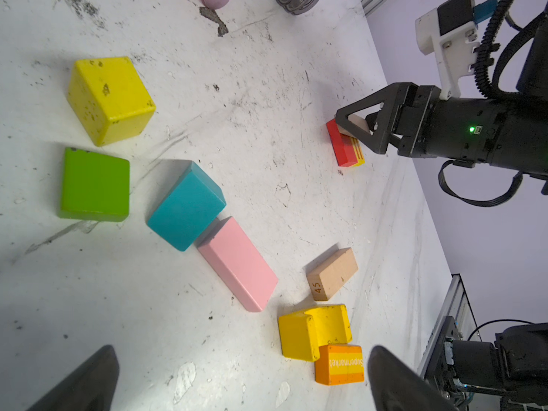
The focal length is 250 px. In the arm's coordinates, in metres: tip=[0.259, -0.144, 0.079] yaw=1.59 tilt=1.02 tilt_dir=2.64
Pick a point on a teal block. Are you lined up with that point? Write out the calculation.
Teal block: at (194, 202)
Going straight down, the gripper lands at: (169, 349)
Error right in the picture ≈ -0.003 m
Error up in the picture ≈ 0.077 m
Picture right, in the arm's axes = (cos(yaw), sin(yaw)) = (cos(1.59), sin(1.59)) = (-0.019, 1.000)
Picture up, in the arm's axes = (-sin(yaw), cos(yaw)) = (-1.000, -0.019)
Move = error right × picture right + error up × picture up = -0.003 × (-0.019, 1.000) + 0.077 × (-1.000, -0.019) = (-0.077, -0.004) m
New position = tip + move = (0.259, -0.144) + (-0.077, -0.004) = (0.182, -0.148) m
Length of the move = √((-0.077)² + (-0.004)²) = 0.077 m
Lined up (within 0.02 m)? 0.077 ≥ 0.02, so no
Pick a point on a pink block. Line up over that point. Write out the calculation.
Pink block: at (228, 250)
Going straight down, the gripper lands at: (169, 349)
Error right in the picture ≈ 0.028 m
Error up in the picture ≈ 0.055 m
Picture right, in the arm's axes = (cos(yaw), sin(yaw)) = (cos(1.59), sin(1.59)) = (-0.019, 1.000)
Picture up, in the arm's axes = (-sin(yaw), cos(yaw)) = (-1.000, -0.019)
Move = error right × picture right + error up × picture up = 0.028 × (-0.019, 1.000) + 0.055 × (-1.000, -0.019) = (-0.056, 0.027) m
New position = tip + move = (0.259, -0.144) + (-0.056, 0.027) = (0.203, -0.117) m
Length of the move = √((-0.056)² + 0.027²) = 0.062 m
Already lined up (within 0.02 m)? 0.062 ≥ 0.02, so no
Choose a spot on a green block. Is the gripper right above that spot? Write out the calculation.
Green block: at (95, 181)
Going straight down, the gripper lands at: (169, 349)
Error right in the picture ≈ -0.055 m
Error up in the picture ≈ 0.075 m
Picture right, in the arm's axes = (cos(yaw), sin(yaw)) = (cos(1.59), sin(1.59)) = (-0.019, 1.000)
Picture up, in the arm's axes = (-sin(yaw), cos(yaw)) = (-1.000, -0.019)
Move = error right × picture right + error up × picture up = -0.055 × (-0.019, 1.000) + 0.075 × (-1.000, -0.019) = (-0.074, -0.056) m
New position = tip + move = (0.259, -0.144) + (-0.074, -0.056) = (0.185, -0.200) m
Length of the move = √((-0.074)² + (-0.056)²) = 0.093 m
Lined up (within 0.02 m)? 0.093 ≥ 0.02, so no
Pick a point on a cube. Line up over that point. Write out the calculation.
Cube: at (112, 104)
Going straight down, the gripper lands at: (169, 349)
Error right in the picture ≈ -0.056 m
Error up in the picture ≈ 0.109 m
Picture right, in the arm's axes = (cos(yaw), sin(yaw)) = (cos(1.59), sin(1.59)) = (-0.019, 1.000)
Picture up, in the arm's axes = (-sin(yaw), cos(yaw)) = (-1.000, -0.019)
Move = error right × picture right + error up × picture up = -0.056 × (-0.019, 1.000) + 0.109 × (-1.000, -0.019) = (-0.108, -0.058) m
New position = tip + move = (0.259, -0.144) + (-0.108, -0.058) = (0.151, -0.202) m
Length of the move = √((-0.108)² + (-0.058)²) = 0.123 m
Already lined up (within 0.02 m)? 0.123 ≥ 0.02, so no
